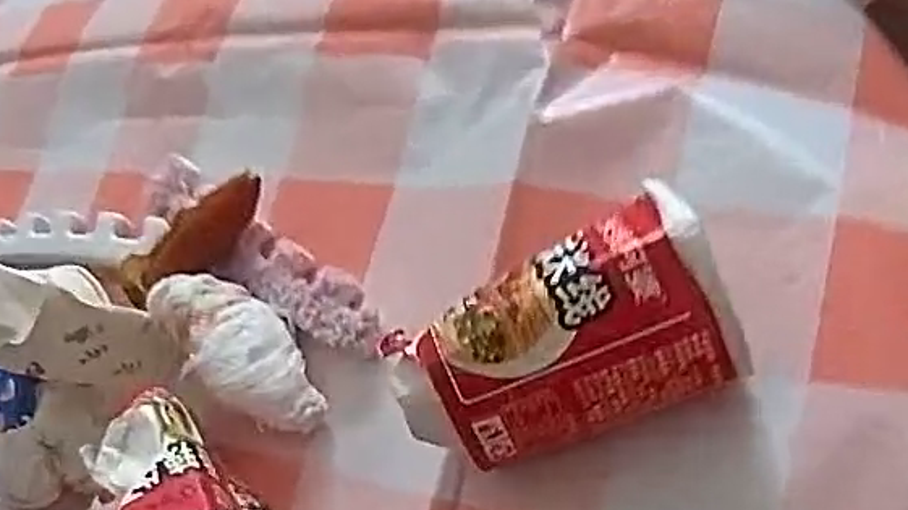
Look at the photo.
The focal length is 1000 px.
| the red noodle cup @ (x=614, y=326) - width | 5.4 centimetres |
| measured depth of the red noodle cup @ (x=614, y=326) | 27.5 centimetres |
